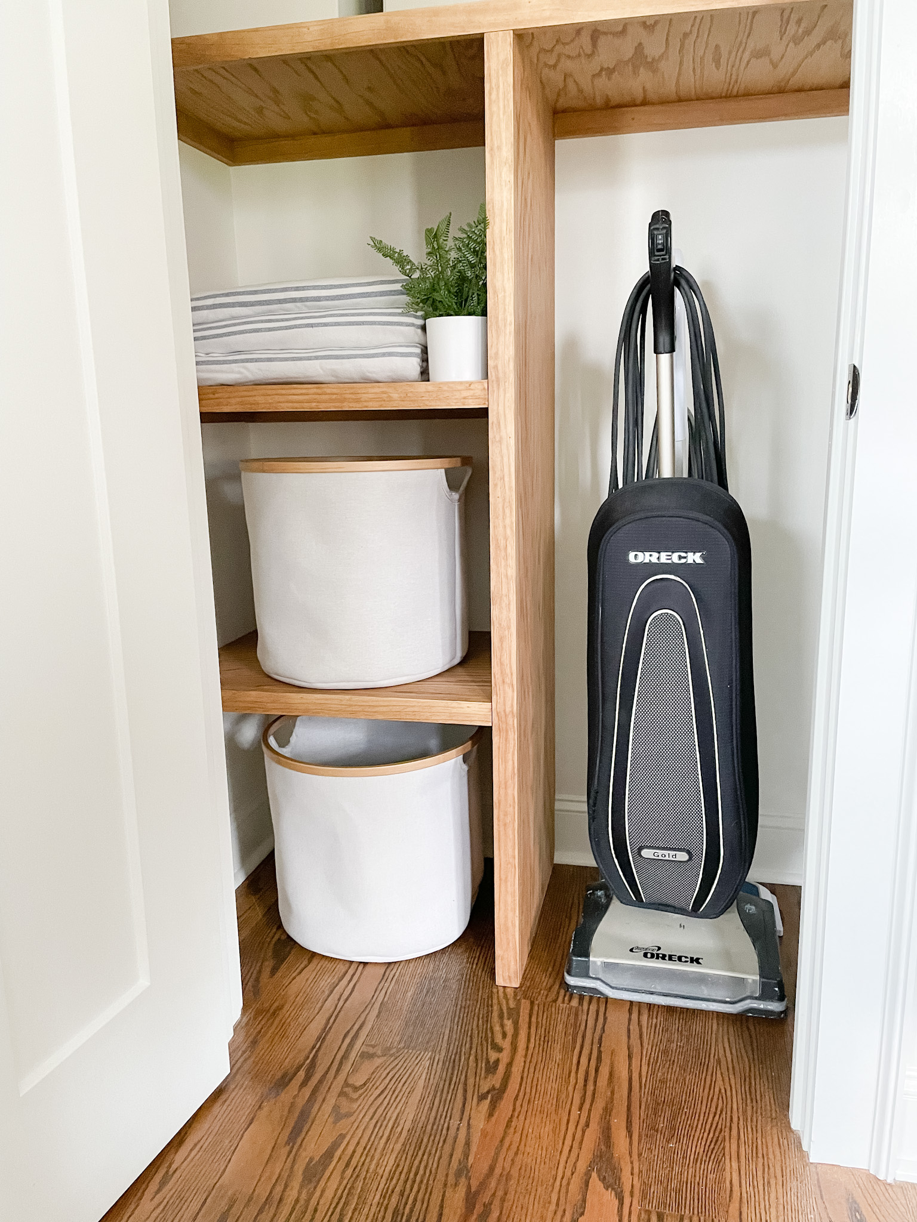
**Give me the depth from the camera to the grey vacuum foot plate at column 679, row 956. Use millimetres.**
approx. 2047 mm

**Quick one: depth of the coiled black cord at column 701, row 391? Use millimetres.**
approx. 2015 mm

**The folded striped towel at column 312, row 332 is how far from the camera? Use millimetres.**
approx. 1980 mm

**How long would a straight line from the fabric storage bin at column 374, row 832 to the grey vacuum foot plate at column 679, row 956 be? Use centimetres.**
approx. 50.1 cm

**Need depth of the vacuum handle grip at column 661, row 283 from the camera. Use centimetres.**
approx. 195.8 cm

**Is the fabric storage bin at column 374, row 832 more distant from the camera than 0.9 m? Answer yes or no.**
yes

